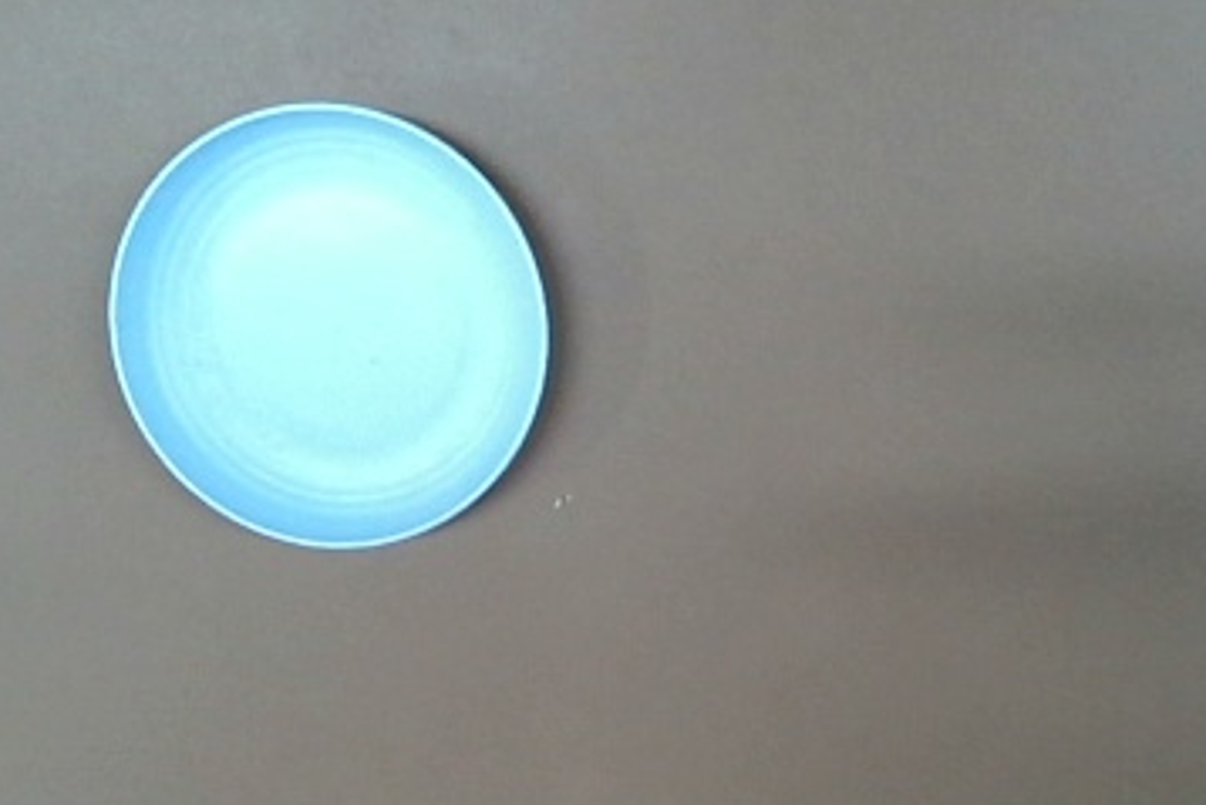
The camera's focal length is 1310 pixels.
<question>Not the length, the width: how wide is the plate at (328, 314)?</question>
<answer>19.8 cm.</answer>
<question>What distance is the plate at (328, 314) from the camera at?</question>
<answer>59.9 cm.</answer>
